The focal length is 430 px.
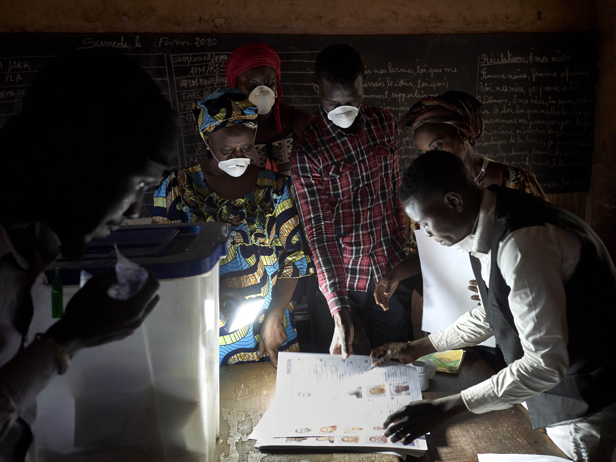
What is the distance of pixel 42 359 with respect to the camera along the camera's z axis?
0.56 metres

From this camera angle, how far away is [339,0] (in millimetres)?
2671

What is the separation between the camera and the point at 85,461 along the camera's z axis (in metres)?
0.80

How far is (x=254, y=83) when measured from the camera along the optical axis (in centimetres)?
186

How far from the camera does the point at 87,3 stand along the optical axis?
2.45m

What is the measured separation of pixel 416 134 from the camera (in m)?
1.56

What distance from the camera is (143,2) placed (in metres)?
2.50

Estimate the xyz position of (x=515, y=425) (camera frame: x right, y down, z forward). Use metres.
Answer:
(0.49, 0.46, 1.03)

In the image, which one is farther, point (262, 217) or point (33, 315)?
point (262, 217)

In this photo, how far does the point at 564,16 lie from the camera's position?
9.57 feet

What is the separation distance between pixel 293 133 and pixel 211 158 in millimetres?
512

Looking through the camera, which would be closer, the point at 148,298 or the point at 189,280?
the point at 148,298

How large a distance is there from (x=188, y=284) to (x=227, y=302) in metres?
0.54

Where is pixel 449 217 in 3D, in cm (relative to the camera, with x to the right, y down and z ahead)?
(33, -3, 101)

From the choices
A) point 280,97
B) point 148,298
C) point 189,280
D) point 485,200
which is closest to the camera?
point 148,298

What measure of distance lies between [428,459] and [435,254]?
73 centimetres

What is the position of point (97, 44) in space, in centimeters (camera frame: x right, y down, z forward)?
(-122, -107, 248)

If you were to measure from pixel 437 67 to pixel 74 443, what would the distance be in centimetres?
281

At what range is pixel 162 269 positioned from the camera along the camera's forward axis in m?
0.73

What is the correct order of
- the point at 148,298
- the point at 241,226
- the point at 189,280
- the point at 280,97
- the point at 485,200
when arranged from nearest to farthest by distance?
the point at 148,298 < the point at 189,280 < the point at 485,200 < the point at 241,226 < the point at 280,97

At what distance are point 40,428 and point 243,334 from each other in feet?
2.28

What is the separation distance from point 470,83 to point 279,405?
2.56m
